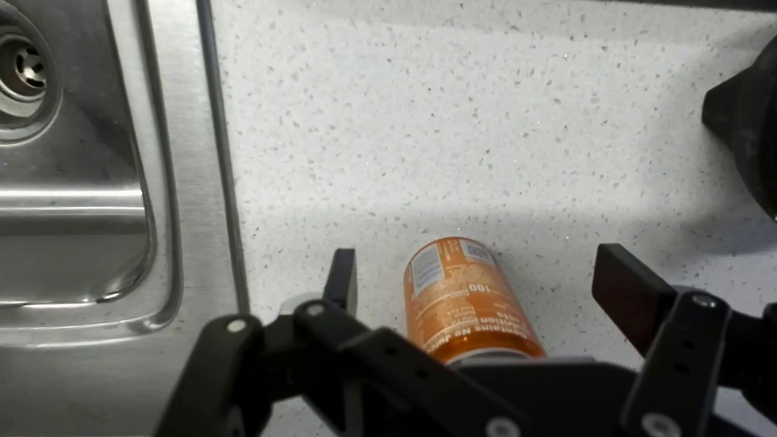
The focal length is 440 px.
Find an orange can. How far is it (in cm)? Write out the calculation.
Location: (464, 294)
Edge pixels: (405, 303), (515, 295)
Apparent size = sqrt((515 - 405)^2 + (303 - 295)^2) = 110 px
Actual size ≈ 5.2 cm
Depth = focal length * actual size / apparent size = 440 * 5.2 / 110 = 20.8 cm
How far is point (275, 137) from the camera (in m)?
0.23
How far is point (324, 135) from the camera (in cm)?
23.2
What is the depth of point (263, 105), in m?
0.23
